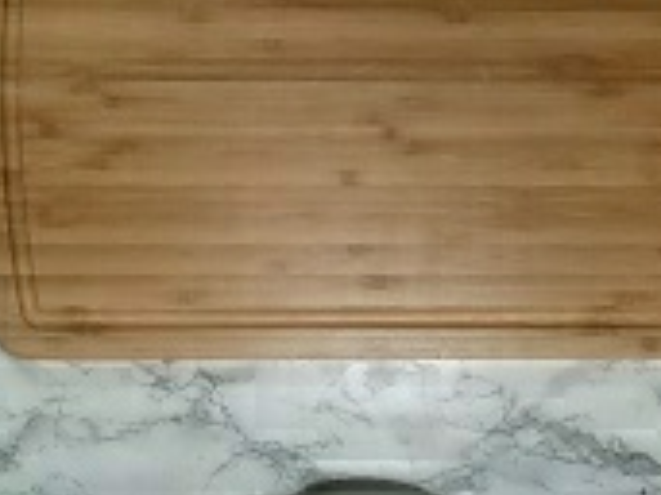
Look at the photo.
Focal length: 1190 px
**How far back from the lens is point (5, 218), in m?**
Somewhere near 0.581 m.

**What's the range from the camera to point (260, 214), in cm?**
Looks like 57.7 cm.

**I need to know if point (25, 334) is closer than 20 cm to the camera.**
No.

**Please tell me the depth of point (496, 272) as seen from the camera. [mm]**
The depth is 573 mm.

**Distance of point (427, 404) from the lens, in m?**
Roughly 0.591 m.

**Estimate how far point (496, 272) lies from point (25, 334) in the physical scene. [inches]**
9.0 in

